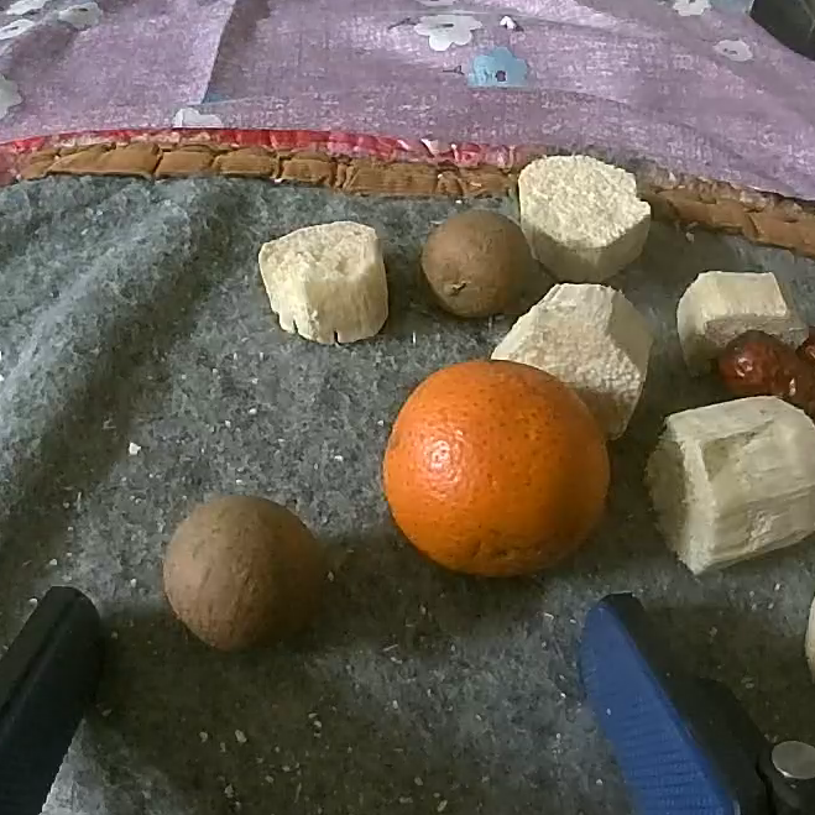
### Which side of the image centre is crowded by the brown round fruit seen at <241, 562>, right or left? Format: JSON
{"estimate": "left"}

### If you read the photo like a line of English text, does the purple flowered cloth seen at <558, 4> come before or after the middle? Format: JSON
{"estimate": "after"}

